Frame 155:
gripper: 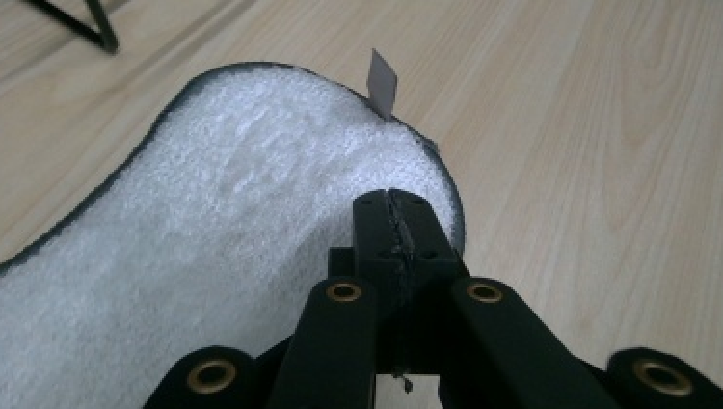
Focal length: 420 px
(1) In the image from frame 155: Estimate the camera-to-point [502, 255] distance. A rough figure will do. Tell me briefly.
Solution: Approximately 14 cm.
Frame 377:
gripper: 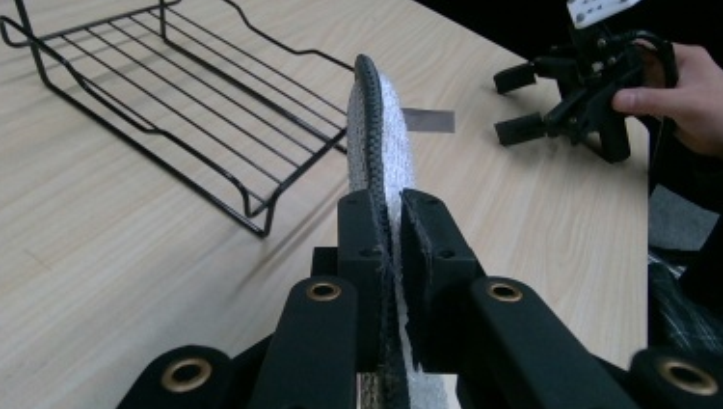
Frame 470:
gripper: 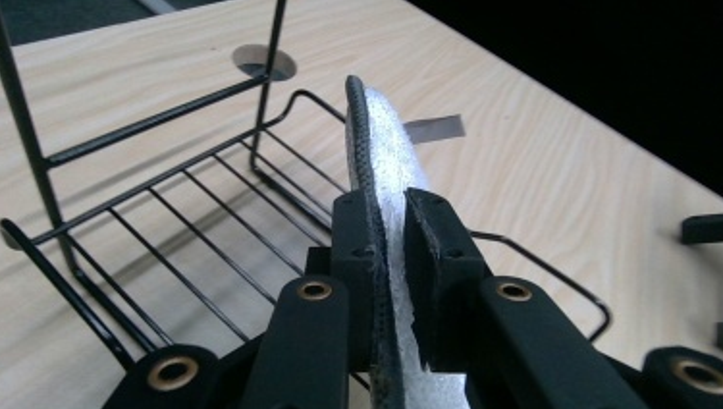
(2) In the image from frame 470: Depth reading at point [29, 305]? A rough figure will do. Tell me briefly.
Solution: Around 16 cm.
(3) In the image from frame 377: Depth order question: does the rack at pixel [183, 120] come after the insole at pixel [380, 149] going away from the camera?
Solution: yes
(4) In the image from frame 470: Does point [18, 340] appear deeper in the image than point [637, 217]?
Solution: no
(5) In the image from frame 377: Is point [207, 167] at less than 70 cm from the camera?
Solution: yes
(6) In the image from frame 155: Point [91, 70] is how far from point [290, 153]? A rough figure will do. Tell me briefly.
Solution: That's roughly 7 cm.
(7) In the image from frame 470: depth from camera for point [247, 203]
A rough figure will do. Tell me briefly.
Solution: Somewhere near 23 cm.
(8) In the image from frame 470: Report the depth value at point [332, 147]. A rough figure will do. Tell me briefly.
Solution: 28 cm.
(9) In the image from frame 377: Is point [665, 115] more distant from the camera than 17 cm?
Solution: yes
